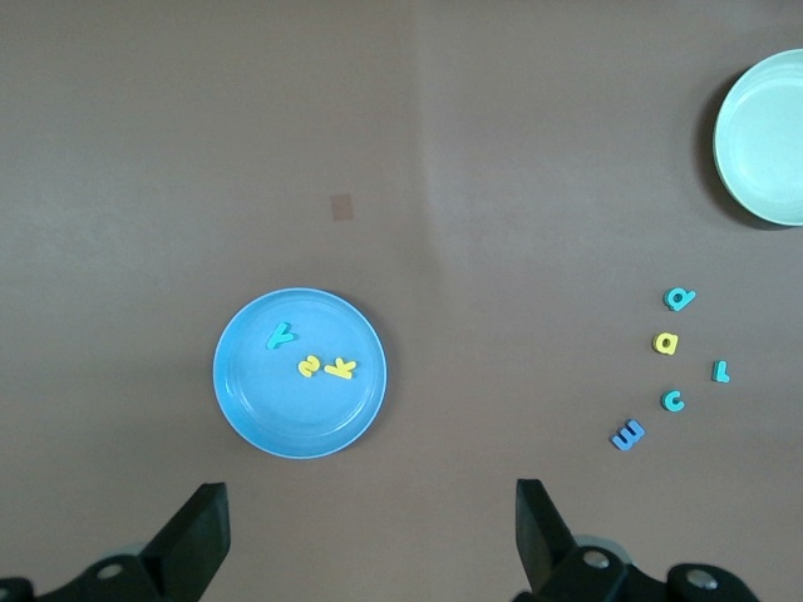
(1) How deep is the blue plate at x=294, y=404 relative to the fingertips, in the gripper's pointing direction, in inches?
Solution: 16.0 inches.
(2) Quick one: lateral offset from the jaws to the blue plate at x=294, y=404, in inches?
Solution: Left 4.8 inches.
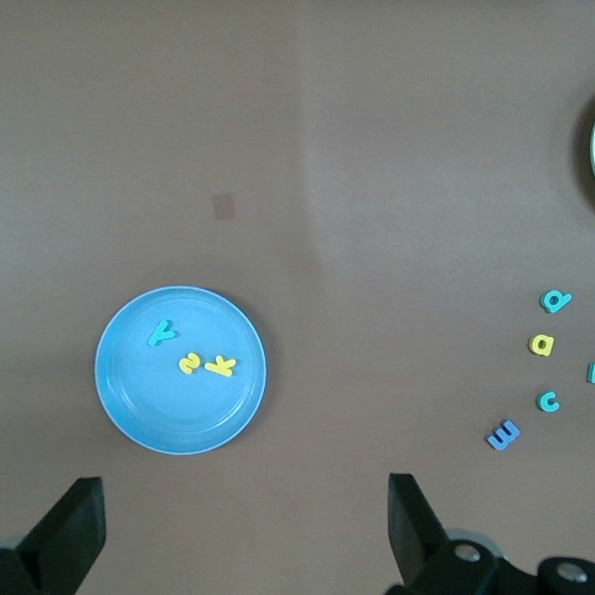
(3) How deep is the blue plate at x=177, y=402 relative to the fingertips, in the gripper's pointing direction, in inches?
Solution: 16.0 inches.
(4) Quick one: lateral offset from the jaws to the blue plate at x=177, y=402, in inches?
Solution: Left 4.4 inches.
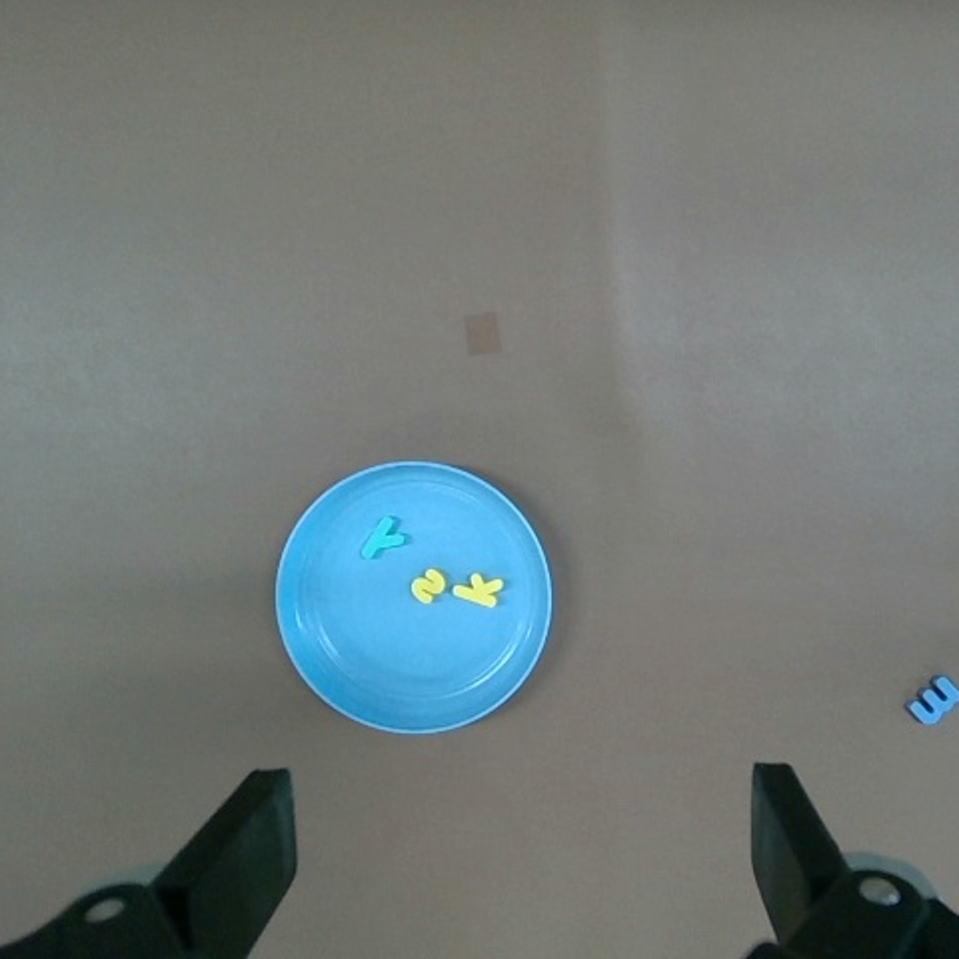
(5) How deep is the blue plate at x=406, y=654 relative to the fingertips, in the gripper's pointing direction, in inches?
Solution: 16.0 inches.
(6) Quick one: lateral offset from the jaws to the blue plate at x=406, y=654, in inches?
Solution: Left 4.6 inches.
